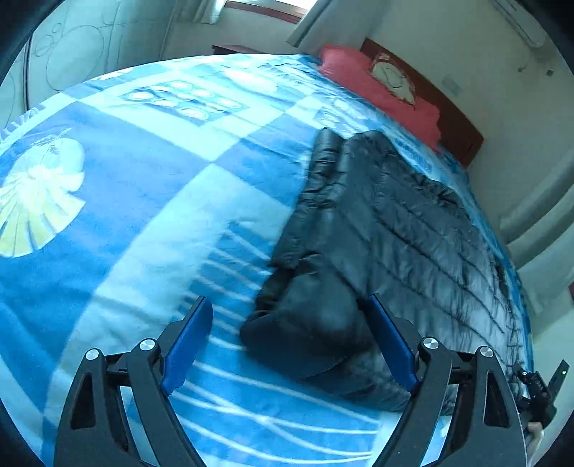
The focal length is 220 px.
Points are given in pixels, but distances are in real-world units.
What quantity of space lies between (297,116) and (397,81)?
1017 millimetres

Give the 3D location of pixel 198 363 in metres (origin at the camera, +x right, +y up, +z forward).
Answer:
(-0.046, -0.061, 0.091)

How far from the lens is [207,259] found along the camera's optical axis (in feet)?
0.415

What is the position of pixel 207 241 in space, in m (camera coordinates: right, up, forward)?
(-0.052, -0.001, 0.133)

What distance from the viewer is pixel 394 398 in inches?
3.81

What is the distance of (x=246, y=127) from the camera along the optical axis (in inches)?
9.40

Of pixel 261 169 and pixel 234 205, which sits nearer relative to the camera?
pixel 234 205

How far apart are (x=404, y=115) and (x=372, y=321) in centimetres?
120.4

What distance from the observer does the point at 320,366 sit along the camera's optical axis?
98mm

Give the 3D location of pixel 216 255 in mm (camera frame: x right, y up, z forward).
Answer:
(-45, -9, 130)

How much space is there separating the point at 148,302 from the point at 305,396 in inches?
3.96

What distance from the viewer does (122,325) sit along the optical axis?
8.2 cm

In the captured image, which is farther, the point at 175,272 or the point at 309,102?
the point at 309,102

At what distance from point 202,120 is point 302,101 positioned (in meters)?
0.286

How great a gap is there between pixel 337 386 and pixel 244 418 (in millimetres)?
54

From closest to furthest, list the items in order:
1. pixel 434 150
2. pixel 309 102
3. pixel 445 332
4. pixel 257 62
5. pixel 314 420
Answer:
pixel 314 420, pixel 445 332, pixel 309 102, pixel 257 62, pixel 434 150

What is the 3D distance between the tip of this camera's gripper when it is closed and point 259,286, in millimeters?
19

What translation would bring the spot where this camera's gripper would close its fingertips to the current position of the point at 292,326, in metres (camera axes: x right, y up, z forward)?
(0.002, -0.003, -0.038)

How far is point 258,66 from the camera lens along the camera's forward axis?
0.489 m

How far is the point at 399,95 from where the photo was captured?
0.888 meters

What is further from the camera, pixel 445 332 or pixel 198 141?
pixel 198 141

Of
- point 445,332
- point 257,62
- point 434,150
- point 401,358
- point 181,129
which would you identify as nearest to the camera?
point 401,358

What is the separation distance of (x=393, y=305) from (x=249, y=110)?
0.299 metres

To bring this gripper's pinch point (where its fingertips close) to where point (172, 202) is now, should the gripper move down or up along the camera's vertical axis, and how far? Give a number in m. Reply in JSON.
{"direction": "up", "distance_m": 0.061}

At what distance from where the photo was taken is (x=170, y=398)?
0.074 m

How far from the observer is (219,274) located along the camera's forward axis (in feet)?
0.408

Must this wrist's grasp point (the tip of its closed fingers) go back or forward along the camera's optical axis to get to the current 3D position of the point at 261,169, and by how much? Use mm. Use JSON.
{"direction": "forward", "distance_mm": 69}
